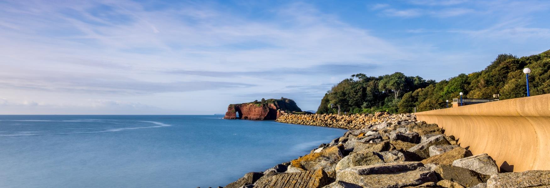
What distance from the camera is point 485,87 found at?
121 feet

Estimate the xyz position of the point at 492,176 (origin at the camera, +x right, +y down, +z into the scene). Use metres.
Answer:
(2.18, 0.83, 3.52)

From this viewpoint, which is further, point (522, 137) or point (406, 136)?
point (406, 136)

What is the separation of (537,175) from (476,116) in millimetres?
3624

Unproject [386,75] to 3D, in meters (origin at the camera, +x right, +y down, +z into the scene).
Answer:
(22.34, -3.75, 70.38)

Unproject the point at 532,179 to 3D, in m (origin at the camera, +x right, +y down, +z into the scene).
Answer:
(2.38, 0.79, 3.25)

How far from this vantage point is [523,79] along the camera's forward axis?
2945 centimetres

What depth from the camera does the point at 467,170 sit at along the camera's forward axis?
4738 mm

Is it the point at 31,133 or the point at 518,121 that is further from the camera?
the point at 31,133

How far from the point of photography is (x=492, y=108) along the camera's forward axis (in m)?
4.96

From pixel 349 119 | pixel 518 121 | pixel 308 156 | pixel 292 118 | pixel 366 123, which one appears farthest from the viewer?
pixel 292 118

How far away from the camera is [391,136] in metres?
10.8

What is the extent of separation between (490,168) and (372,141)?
6605mm

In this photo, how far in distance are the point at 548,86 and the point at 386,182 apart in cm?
3056

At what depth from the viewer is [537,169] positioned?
13.5 ft

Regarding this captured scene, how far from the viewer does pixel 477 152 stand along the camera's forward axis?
698 centimetres

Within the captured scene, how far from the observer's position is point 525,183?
10.5ft

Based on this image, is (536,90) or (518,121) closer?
(518,121)

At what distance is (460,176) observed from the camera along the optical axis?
470 cm

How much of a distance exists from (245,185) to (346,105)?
65746 mm

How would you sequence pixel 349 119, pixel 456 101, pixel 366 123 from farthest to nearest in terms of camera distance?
pixel 349 119 > pixel 366 123 > pixel 456 101

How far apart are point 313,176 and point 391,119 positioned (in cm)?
2779

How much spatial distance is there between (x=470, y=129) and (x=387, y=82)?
197ft
